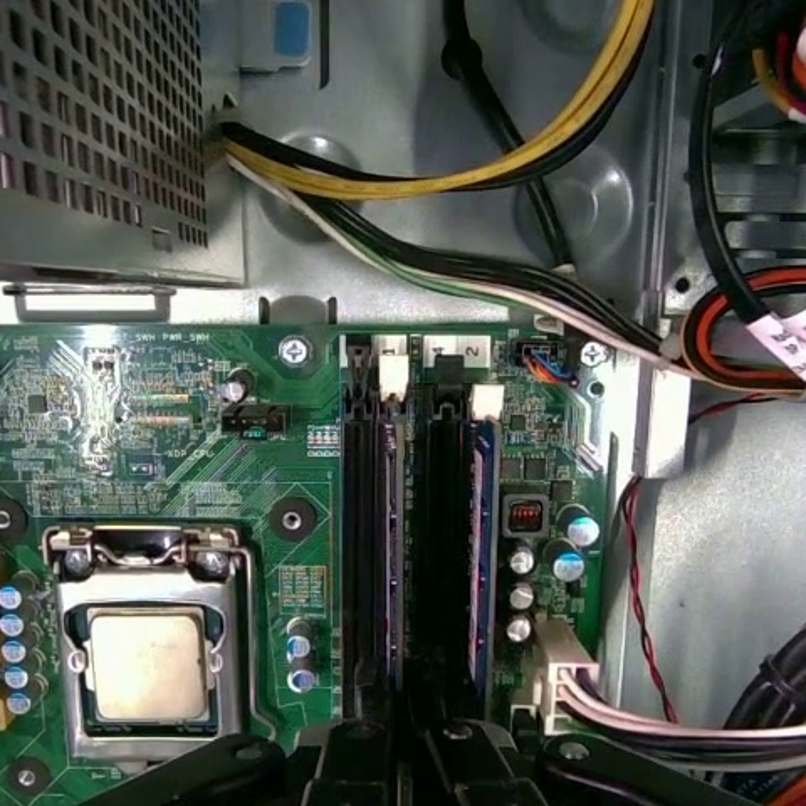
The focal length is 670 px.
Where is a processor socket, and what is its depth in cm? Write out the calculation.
Pixel: (151, 640)
Opposite edges: (88, 669), (203, 667)
Apparent span = √((203 − 88)² + (669 − 667)²) = 115 px
Physical span ≈ 3.0 cm
Depth = focal length × physical span ÷ apparent span = 670 × 3.0 ÷ 115 = 17.5 cm
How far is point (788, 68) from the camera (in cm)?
11.0
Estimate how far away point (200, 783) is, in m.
0.09
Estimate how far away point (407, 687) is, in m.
0.14
